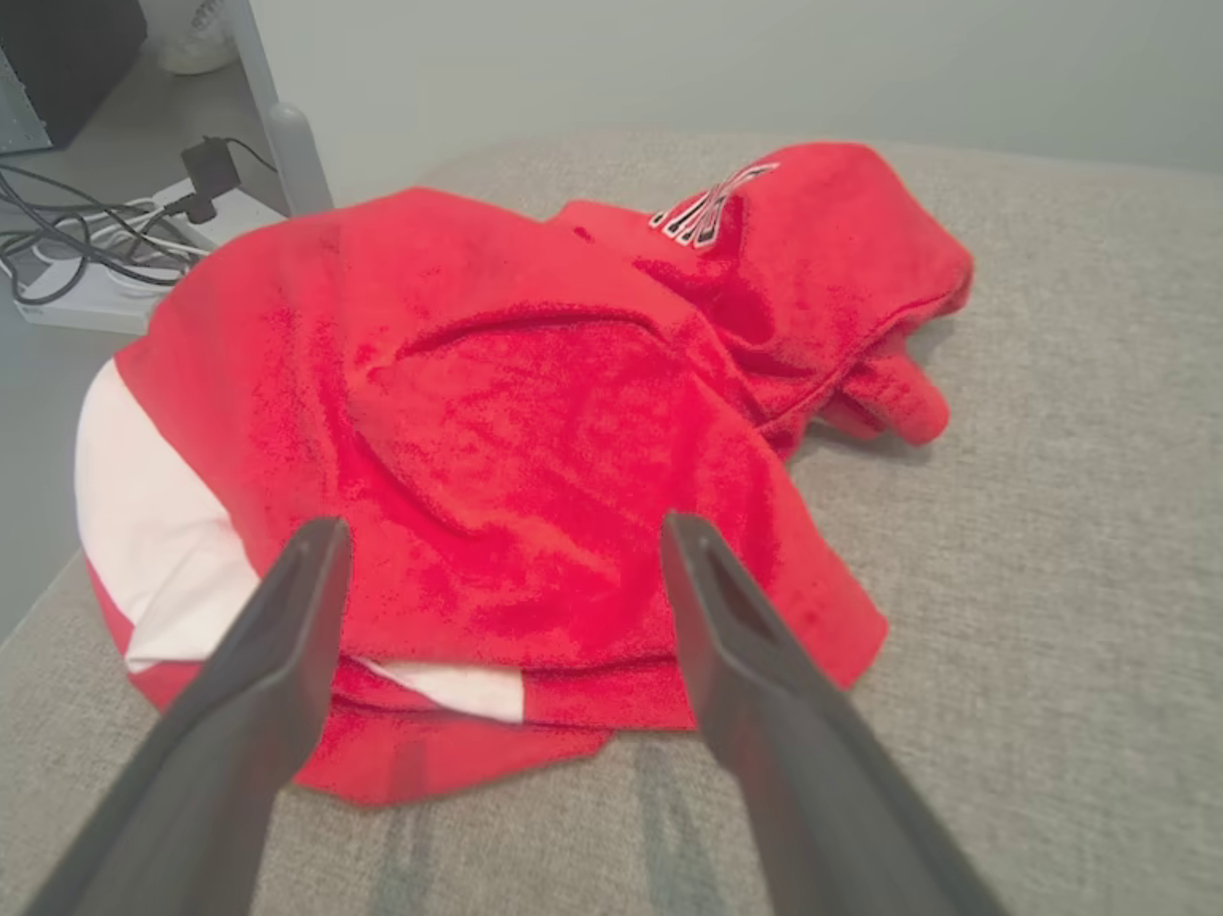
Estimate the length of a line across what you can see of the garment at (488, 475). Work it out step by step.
Actual span ≈ 21.6 cm
Edge pixels: (95, 575), (916, 367)
Apparent span = √((916 - 95)² + (575 - 367)²) = 847 px
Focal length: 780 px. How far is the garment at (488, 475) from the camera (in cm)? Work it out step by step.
Depth = focal length · actual span / apparent span = 780 · 21.6 / 847 = 19.9 cm
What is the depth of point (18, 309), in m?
1.019
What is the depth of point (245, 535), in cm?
19.5
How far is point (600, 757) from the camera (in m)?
0.158
